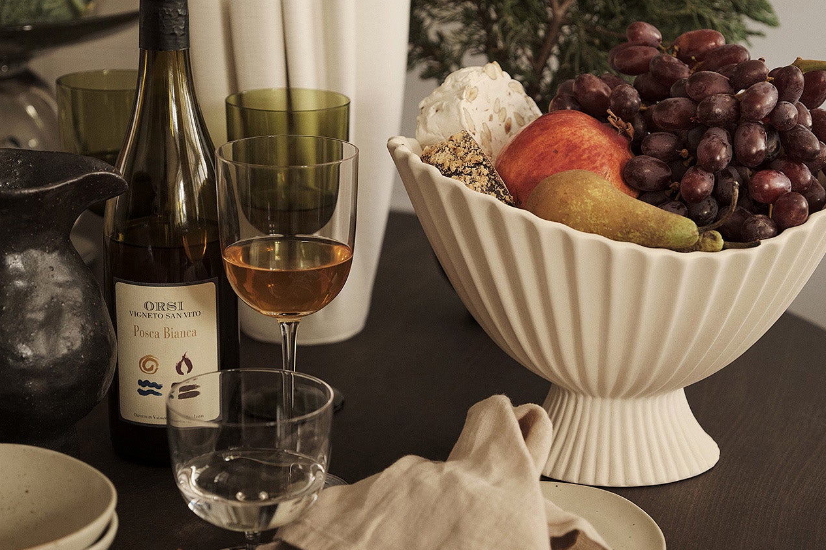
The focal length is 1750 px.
**Question:** What is the distance between the camera and the wine glass with orange wine @ 287,226?
**Answer:** 41.5 inches

**Question:** What is the distance between the camera and the white fluted footed bowl @ 617,316?
**Answer:** 38.3 inches

**Question:** What is the distance between the camera and point 277,19?
**Answer:** 46.7 inches

**Question:** What is the distance between the camera and the bunch of red grapes @ 717,132?
**Answer:** 39.3 inches

**Question:** What is the distance between the camera and the wine bottle @ 163,232?
**Answer:** 41.4 inches

**Question:** What is the distance between the camera and point 819,423?
**Answer:** 44.6 inches

